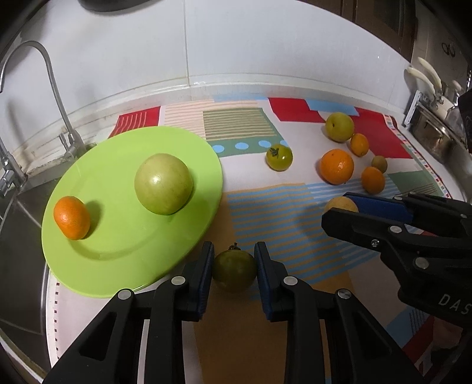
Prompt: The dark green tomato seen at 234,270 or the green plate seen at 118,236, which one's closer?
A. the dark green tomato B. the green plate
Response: A

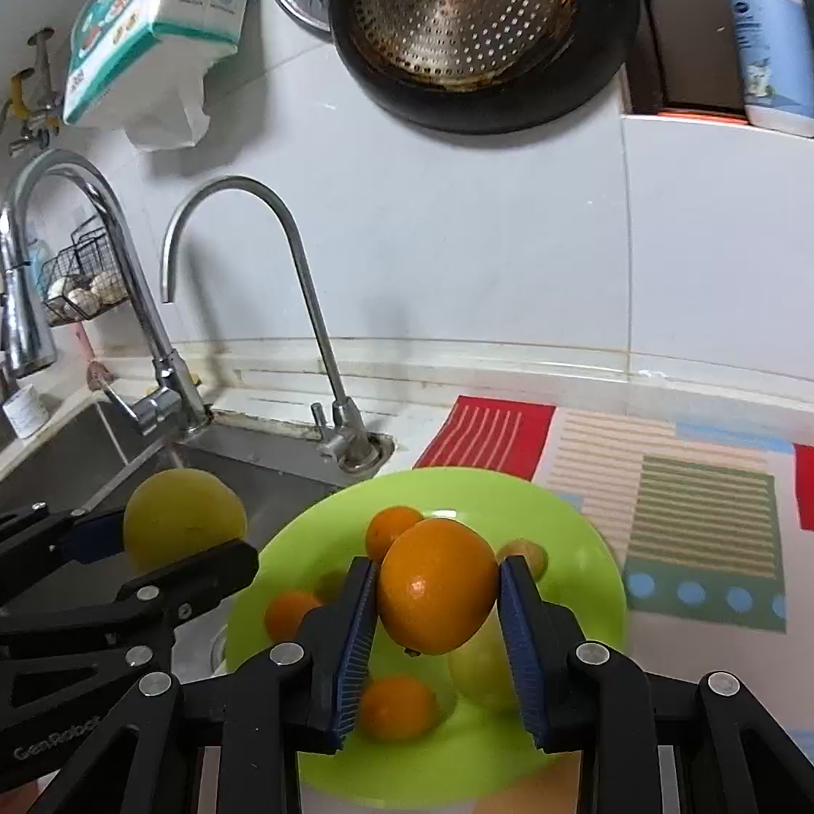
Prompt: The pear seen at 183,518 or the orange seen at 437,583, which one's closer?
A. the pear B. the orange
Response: B

